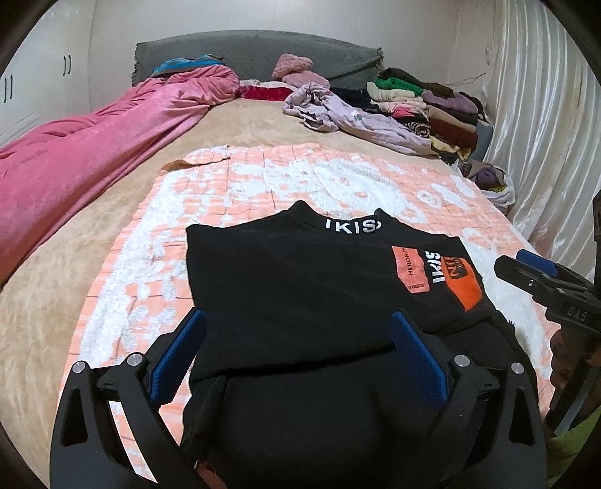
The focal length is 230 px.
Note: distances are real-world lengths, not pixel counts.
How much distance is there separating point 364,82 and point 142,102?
5.905 feet

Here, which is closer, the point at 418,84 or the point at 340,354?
the point at 340,354

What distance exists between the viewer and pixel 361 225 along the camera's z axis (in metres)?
0.313

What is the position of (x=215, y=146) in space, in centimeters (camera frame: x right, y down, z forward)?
(-22.5, -27.2, 55.4)

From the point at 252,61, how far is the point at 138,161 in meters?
1.558

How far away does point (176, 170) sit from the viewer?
1.373 feet

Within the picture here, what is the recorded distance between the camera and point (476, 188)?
0.640 m

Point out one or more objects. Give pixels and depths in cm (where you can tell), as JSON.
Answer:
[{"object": "curtain", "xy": [545, 131]}, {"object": "pink duvet", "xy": [93, 151]}, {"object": "peach blanket", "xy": [262, 187], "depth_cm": 39.6}]

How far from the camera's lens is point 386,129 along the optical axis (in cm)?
80.4

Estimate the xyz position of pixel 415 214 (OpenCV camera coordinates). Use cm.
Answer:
(22.3, -6.3, 40.1)

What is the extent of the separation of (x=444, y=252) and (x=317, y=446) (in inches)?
11.69

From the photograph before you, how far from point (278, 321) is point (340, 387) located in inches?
3.01

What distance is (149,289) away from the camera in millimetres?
211

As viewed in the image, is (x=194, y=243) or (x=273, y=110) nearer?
(x=194, y=243)

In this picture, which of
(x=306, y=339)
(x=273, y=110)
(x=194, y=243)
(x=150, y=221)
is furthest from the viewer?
(x=273, y=110)

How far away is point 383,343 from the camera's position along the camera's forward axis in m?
0.185

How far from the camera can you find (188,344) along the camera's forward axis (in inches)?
3.40

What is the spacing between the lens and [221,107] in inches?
41.11
